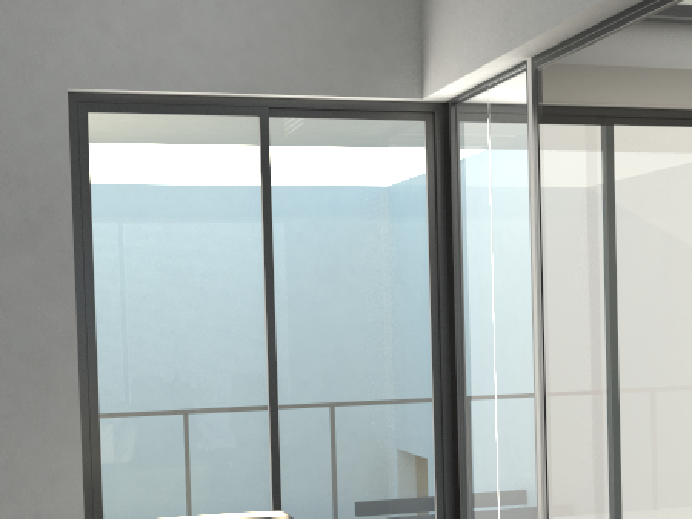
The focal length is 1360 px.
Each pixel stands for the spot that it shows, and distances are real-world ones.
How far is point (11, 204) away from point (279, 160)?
1391 millimetres

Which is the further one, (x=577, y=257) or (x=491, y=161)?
(x=491, y=161)

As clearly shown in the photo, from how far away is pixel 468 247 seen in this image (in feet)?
24.0

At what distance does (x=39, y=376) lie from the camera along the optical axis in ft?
23.0

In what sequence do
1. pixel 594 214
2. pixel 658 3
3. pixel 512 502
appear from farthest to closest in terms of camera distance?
pixel 512 502 → pixel 594 214 → pixel 658 3

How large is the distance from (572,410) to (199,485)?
228 centimetres

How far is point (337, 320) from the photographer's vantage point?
295 inches

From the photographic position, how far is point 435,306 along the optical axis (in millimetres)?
7624

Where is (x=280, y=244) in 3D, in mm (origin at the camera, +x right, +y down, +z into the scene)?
(-344, -74, 7441)

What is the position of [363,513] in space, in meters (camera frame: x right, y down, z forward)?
(0.10, 1.40, 7.47)

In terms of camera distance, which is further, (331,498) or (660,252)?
(331,498)

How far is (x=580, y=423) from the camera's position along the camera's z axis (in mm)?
5823

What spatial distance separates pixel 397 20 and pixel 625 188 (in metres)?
2.51

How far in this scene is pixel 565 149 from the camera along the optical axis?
5.97m

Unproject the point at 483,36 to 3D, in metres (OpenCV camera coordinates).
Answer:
(0.66, -1.06, 6.54)

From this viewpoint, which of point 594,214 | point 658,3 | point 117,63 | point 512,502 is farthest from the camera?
point 117,63

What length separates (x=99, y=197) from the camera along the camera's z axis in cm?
721

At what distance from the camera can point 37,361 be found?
7000 millimetres

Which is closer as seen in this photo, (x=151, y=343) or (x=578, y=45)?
(x=578, y=45)

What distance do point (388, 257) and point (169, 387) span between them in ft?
4.53

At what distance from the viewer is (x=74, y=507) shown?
7.00 m

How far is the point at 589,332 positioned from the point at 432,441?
6.78ft

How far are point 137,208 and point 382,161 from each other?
1.34 metres
